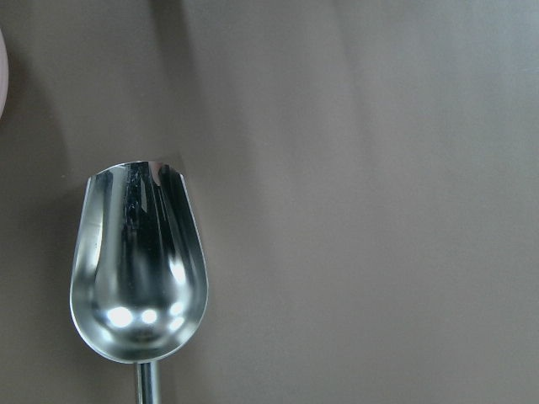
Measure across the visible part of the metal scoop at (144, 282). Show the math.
True size ≈ 9.7 cm
Edge pixels: (71, 282), (207, 282)
Apparent size = 207 - 71 = 136 px
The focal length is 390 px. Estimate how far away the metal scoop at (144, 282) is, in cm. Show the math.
Depth = focal length · true size / apparent size = 390 · 9.7 / 136 = 27.8 cm
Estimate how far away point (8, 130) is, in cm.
29.3
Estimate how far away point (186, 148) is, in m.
0.310
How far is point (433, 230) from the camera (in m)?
0.340
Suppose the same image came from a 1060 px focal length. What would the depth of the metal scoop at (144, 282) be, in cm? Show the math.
Depth = focal length · true size / apparent size = 1060 · 9.7 / 136 = 75.6 cm
